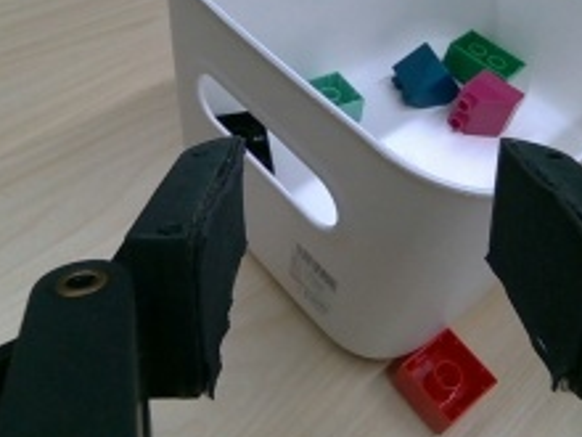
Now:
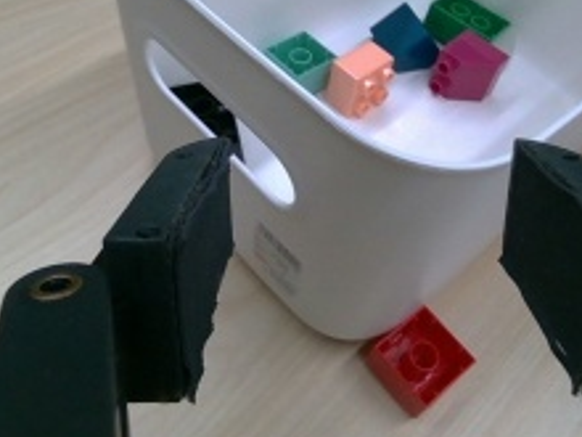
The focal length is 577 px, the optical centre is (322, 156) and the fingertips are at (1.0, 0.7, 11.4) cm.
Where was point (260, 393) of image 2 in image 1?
[292, 407]
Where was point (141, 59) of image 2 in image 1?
[191, 91]
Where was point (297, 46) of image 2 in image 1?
[328, 85]
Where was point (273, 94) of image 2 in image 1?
[316, 117]
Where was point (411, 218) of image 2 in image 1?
[440, 240]
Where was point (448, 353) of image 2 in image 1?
[471, 373]
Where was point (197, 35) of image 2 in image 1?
[247, 67]
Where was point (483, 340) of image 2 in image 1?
[503, 362]
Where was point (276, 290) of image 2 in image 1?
[307, 309]
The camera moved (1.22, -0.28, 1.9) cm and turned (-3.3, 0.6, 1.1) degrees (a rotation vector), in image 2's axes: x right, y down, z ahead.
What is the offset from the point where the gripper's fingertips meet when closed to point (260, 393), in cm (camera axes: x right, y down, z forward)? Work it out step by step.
Match in image 1: (292, 407)
Lens distortion: small
Without the rotation = (292, 407) rotated by (3.3, -0.6, -1.1) degrees = (291, 369)
Disparity in x = 291 - 260 = 31 px
Pixels from centre = 291 - 322 = -31 px
Depth = (focal length * move right - pixels from centre * move ahead) / disparity = (577 * 1.22 - (-31) * 1.9) / 31 = (703.94 - (-58.9)) / 31 = 762.84 / 31 = 24.6 cm
Right of the camera = (x - centre x) * depth / focal length = (260 - 322) * 24.6 / 577 = -2.6 cm
Down from the camera = (y - centre y) * depth / focal length = (393 - 156) * 24.6 / 577 = 10.1 cm
Offset = (right, down, depth) - fingertips = (-2.6, 10.1, 24.6) - (1.0, 0.7, 11.4) = (-3.6, 9.4, 13.2) cm
Between the fingers? no
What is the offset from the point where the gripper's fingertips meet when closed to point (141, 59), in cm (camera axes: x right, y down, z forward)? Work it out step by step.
Match in image 1: (191, 91)
Lens distortion: small
Without the rotation = (191, 91) rotated by (3.3, -0.6, -1.1) degrees = (182, 60)
Disparity in x = 182 - 141 = 41 px
Pixels from centre = 182 - 322 = -140 px
Depth = (focal length * move right - pixels from centre * move ahead) / disparity = (577 * 1.22 - (-140) * 1.9) / 41 = (703.94 - (-266)) / 41 = 969.94 / 41 = 23.7 cm
Right of the camera = (x - centre x) * depth / focal length = (141 - 322) * 23.7 / 577 = -7.4 cm
Down from the camera = (y - centre y) * depth / focal length = (59 - 156) * 23.7 / 577 = -4.0 cm
Offset = (right, down, depth) - fingertips = (-7.4, -4.0, 23.7) - (1.0, 0.7, 11.4) = (-8.4, -4.7, 12.3) cm
Between the fingers? no
